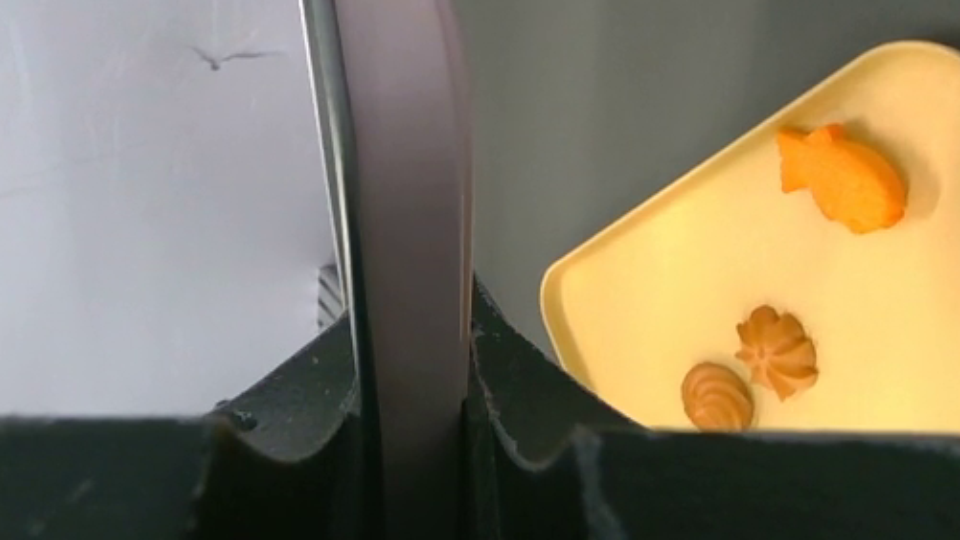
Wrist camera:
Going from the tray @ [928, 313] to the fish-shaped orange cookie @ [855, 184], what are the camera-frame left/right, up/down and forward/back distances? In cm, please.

2.9 centimeters left, 5.2 centimeters up, 0.1 centimeters forward

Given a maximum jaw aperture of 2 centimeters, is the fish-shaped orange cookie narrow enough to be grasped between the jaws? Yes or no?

No

